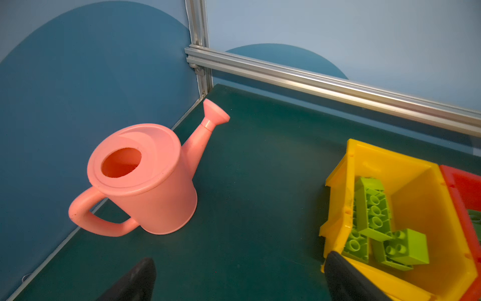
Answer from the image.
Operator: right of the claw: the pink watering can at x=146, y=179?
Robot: no
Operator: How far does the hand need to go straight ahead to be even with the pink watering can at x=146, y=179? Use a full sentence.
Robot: Projected onto the approach axis, the distance from the fingertips to the pink watering can at x=146, y=179 comes to 7.3 cm.
